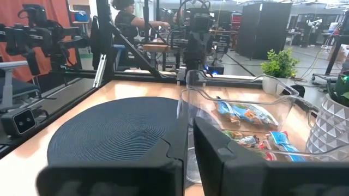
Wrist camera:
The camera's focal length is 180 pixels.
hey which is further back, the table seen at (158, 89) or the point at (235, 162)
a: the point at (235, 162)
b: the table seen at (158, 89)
b

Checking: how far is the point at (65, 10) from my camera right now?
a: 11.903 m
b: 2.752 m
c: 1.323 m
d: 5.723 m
b

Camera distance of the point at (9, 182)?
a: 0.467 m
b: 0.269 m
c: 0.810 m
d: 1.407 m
b

